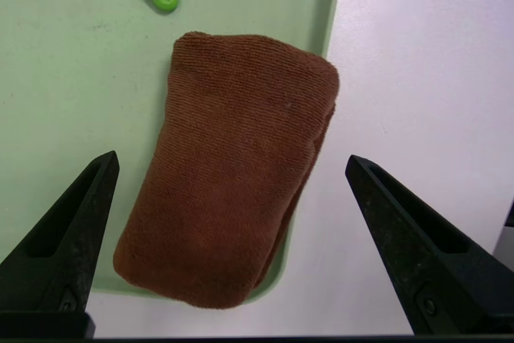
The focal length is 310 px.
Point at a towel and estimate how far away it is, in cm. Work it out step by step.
Location: (231, 166)
Endpoints: (189, 303), (265, 36)
Span in pixels = √((265 − 189)² + (303 − 36)²) = 278 px
Real span ≈ 12.5 cm
Distance = focal length × real span ÷ span in pixels = 310 × 12.5 ÷ 278 = 13.9 cm
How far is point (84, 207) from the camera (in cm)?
8.7
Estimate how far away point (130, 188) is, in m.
0.19
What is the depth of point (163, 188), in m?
0.14
